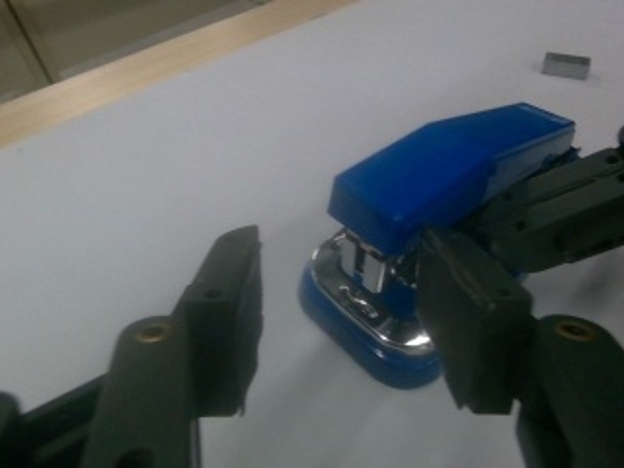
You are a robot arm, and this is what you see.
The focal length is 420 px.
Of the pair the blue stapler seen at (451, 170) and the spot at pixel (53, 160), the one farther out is the spot at pixel (53, 160).
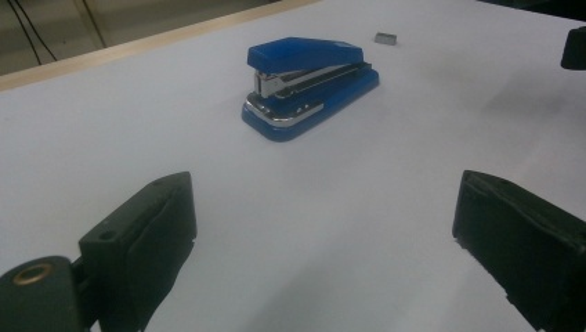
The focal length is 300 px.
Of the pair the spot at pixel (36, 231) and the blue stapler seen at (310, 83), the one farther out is the blue stapler seen at (310, 83).
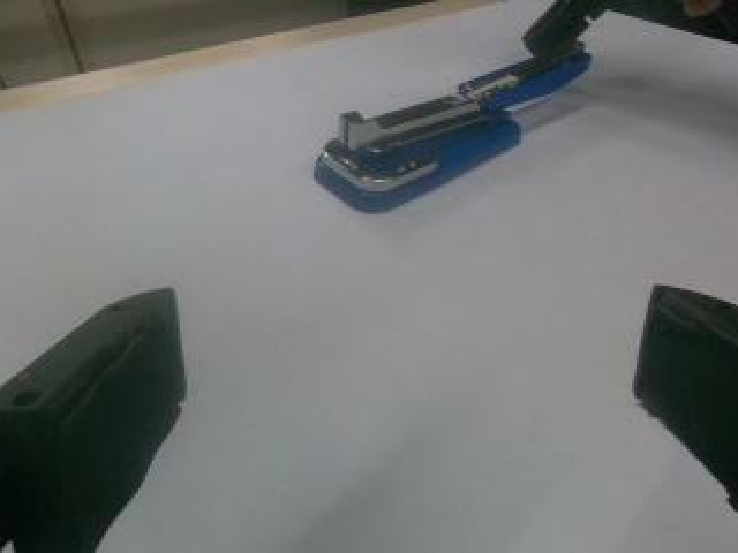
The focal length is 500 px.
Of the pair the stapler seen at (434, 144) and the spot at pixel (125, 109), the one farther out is the spot at pixel (125, 109).
